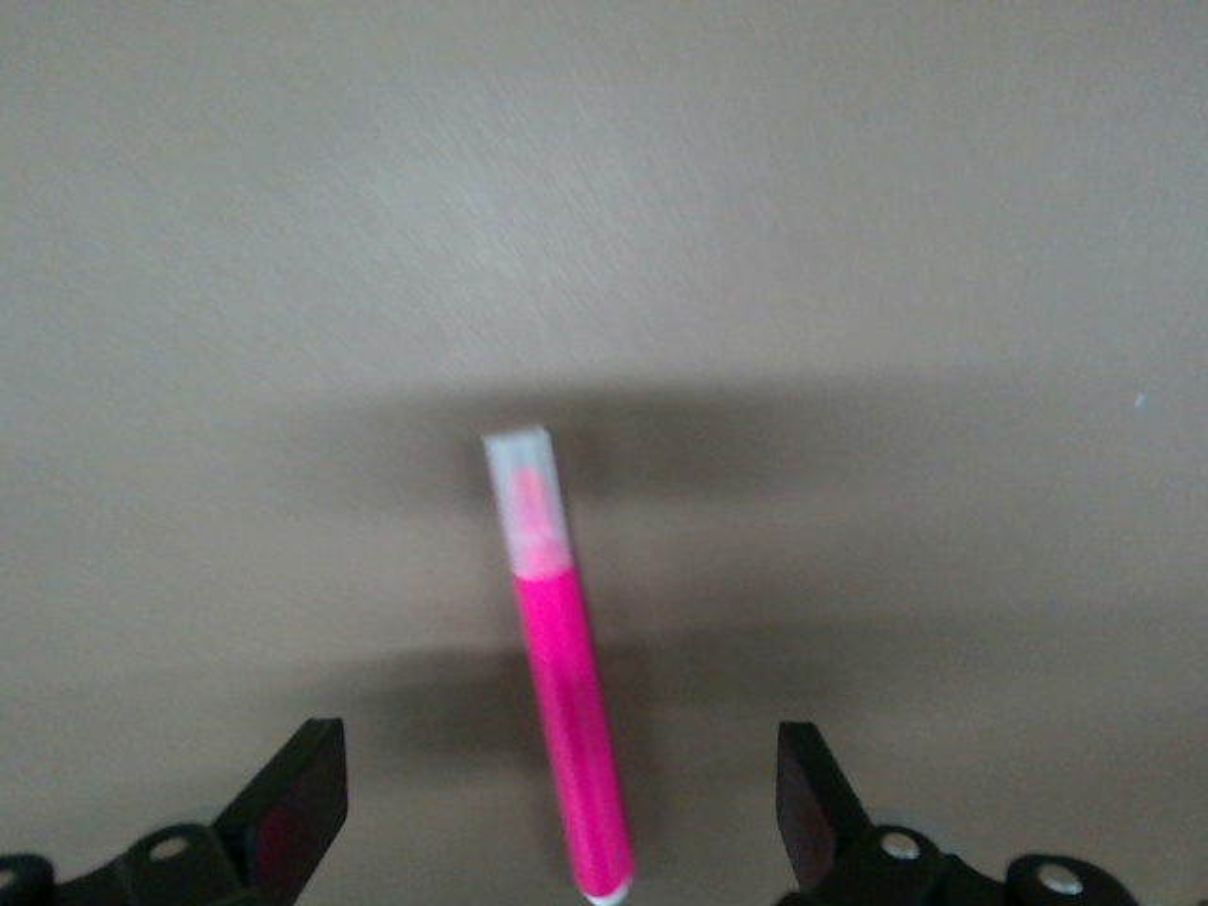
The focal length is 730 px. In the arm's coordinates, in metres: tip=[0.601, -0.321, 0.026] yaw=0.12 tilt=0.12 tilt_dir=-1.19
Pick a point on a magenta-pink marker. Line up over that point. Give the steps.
Magenta-pink marker: pixel (565, 697)
Where the gripper would land: (566, 684)
Offset right in the picture ≈ -0.001 m
Offset up in the picture ≈ -0.003 m
Picture right, in the arm's axes = (cos(yaw), sin(yaw)) = (cos(0.12), sin(0.12)) = (0.993, 0.120)
Picture up, in the arm's axes = (-sin(yaw), cos(yaw)) = (-0.120, 0.993)
Move = offset right × picture right + offset up × picture up = -0.001 × (0.993, 0.120) + (-0.003) × (-0.120, 0.993) = (-0.001, -0.003) m
Target = tip + move = (0.601, -0.321) + (-0.001, -0.003) = (0.600, -0.324) m
Distance to move = √((-0.001)² + (-0.003)²) = 0.003 m
Already lined up (within 0.02 m)? 0.003 < 0.02, so yes
